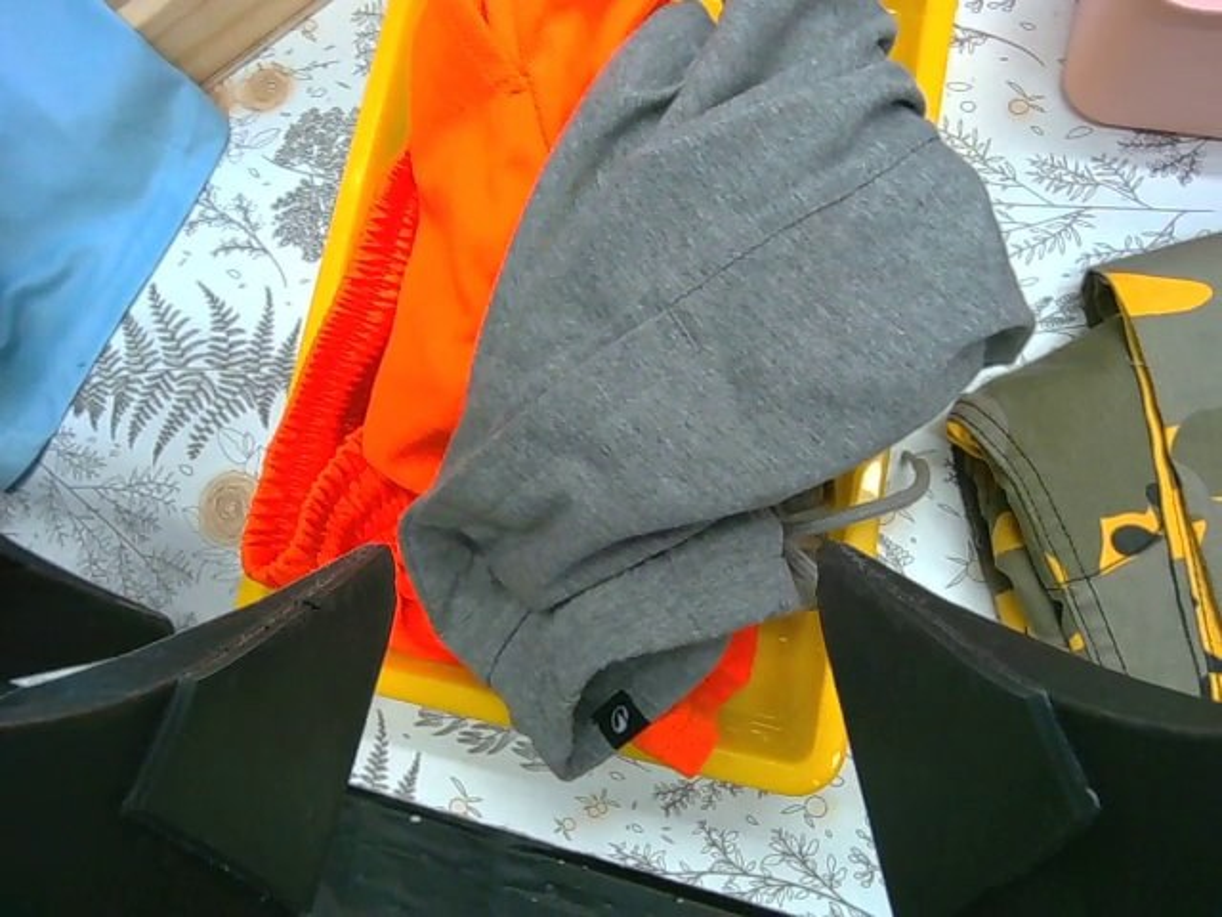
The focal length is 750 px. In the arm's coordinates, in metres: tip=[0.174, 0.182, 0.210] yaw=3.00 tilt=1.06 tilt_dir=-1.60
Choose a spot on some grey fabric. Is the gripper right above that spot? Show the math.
Grey fabric: at (757, 277)
Going straight down, the gripper lands at: (660, 576)
Error right in the image ≈ 0.031 m
Error up in the image ≈ 0.084 m
Image right, in the arm's axes = (cos(yaw), sin(yaw)) = (cos(3.00), sin(3.00)) = (-0.990, 0.141)
Image up, in the arm's axes = (-sin(yaw), cos(yaw)) = (-0.141, -0.990)
Move = error right · image right + error up · image up = 0.031 · (-0.990, 0.141) + 0.084 · (-0.141, -0.990) = (-0.043, -0.079) m
Target = tip + move = (0.174, 0.182) + (-0.043, -0.079) = (0.131, 0.103) m
Distance to move = √((-0.043)² + (-0.079)²) = 0.090 m
Lined up (within 0.02 m)? 0.090 ≥ 0.02, so no
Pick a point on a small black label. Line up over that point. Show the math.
Small black label: at (617, 717)
Going straight down, the gripper lands at: (660, 576)
Error right in the image ≈ -0.021 m
Error up in the image ≈ -0.047 m
Image right, in the arm's axes = (cos(yaw), sin(yaw)) = (cos(3.00), sin(3.00)) = (-0.990, 0.141)
Image up, in the arm's axes = (-sin(yaw), cos(yaw)) = (-0.141, -0.990)
Move = error right · image right + error up · image up = -0.021 · (-0.990, 0.141) + (-0.047) · (-0.141, -0.990) = (0.027, 0.044) m
Target = tip + move = (0.174, 0.182) + (0.027, 0.044) = (0.201, 0.226) m
Distance to move = √(0.027² + 0.044²) = 0.052 m
Lined up to begin with (within 0.02 m)? 0.052 ≥ 0.02, so no
